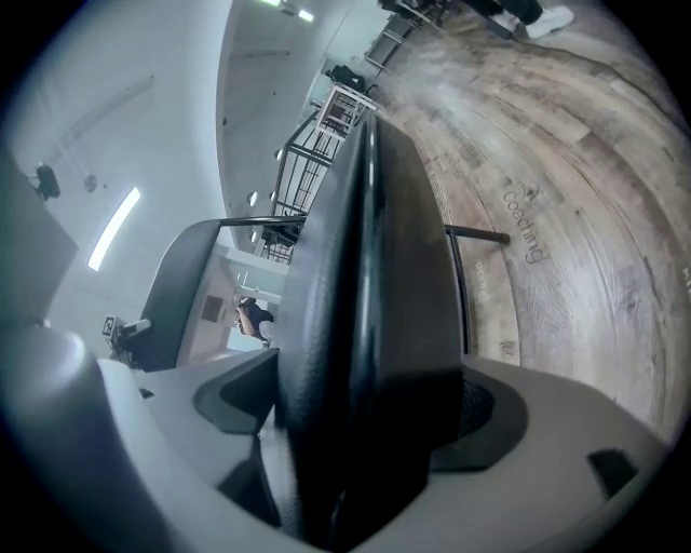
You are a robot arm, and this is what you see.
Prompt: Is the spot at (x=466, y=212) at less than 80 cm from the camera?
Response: yes

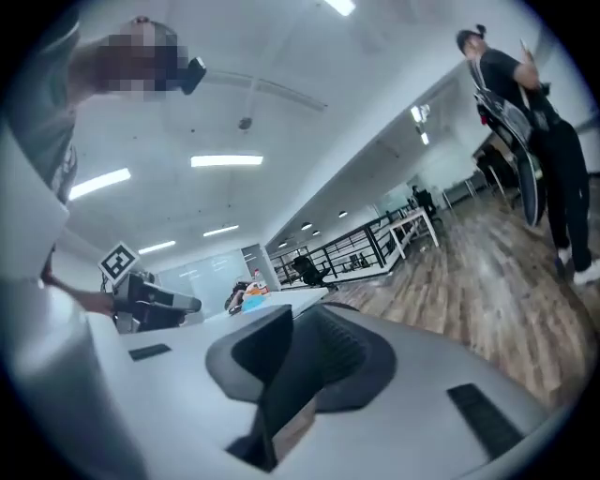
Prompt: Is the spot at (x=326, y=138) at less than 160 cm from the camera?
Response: no

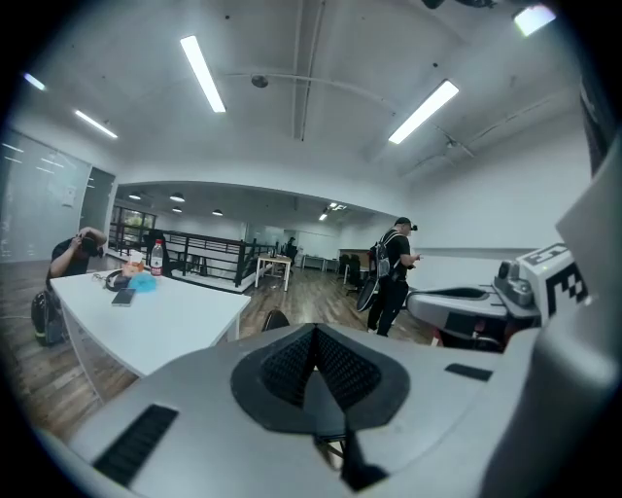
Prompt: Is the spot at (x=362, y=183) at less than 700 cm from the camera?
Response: yes

